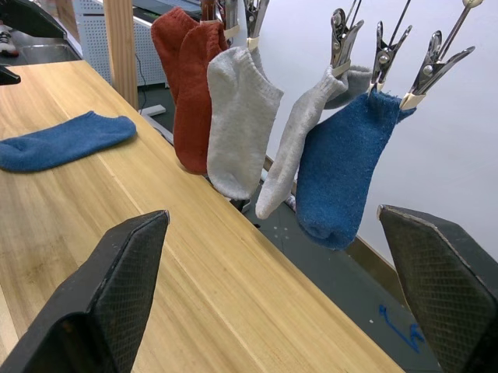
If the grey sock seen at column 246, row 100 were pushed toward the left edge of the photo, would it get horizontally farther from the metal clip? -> yes
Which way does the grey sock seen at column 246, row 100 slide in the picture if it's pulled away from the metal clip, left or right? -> left
